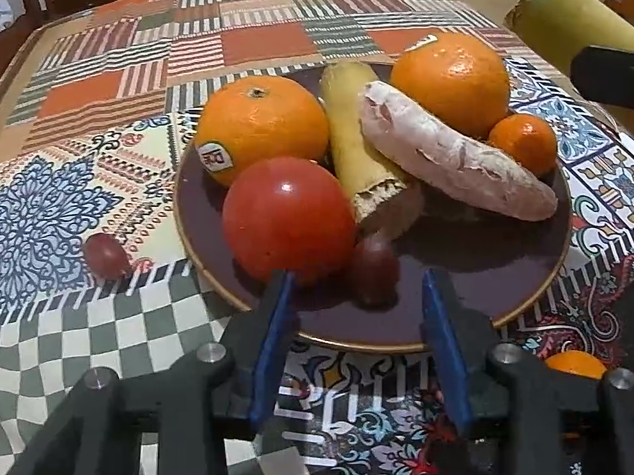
### If a horizontal line swept up the image from its bottom edge, which would it touch first, the small orange located at (x=259, y=117) or the red tomato located at (x=287, y=215)?
The red tomato.

### If the image is revealed gradually from the bottom up, which of the small orange located at (x=259, y=117) or the red tomato located at (x=287, y=215) appears first?
The red tomato.

### Between saying the dark plate located at (x=500, y=262) is on the photo's right and saying it is on the photo's left, which is accurate, the first or the second?
The first.

